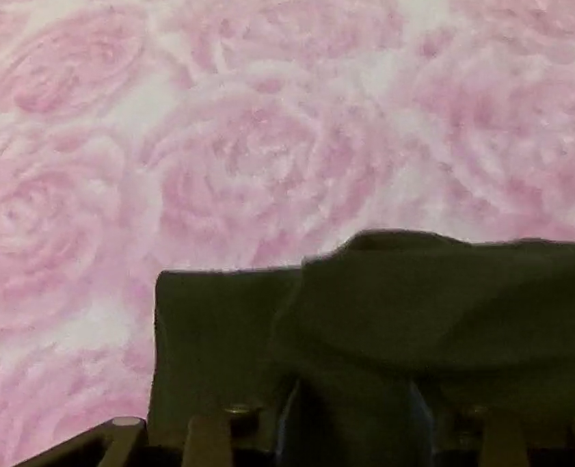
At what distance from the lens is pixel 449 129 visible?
0.211m

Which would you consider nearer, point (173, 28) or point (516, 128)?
point (516, 128)

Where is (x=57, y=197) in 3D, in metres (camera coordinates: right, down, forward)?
(-0.115, -0.020, 0.235)

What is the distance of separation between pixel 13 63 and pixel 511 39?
1.031ft

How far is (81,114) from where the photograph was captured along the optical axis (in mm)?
261

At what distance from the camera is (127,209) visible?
222mm

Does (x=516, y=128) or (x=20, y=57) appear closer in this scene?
(x=516, y=128)

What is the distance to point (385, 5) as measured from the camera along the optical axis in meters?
0.259

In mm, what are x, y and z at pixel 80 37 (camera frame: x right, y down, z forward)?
(-141, -131, 302)

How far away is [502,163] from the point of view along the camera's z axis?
0.199 m

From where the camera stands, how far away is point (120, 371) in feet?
0.605

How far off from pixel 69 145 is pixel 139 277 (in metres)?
0.099

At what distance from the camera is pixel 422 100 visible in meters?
0.221

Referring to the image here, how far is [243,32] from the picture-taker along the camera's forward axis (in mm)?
269

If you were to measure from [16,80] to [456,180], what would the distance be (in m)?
0.280

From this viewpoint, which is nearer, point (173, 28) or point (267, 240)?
point (267, 240)

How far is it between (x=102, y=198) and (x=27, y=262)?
48 millimetres

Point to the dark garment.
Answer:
(502, 321)
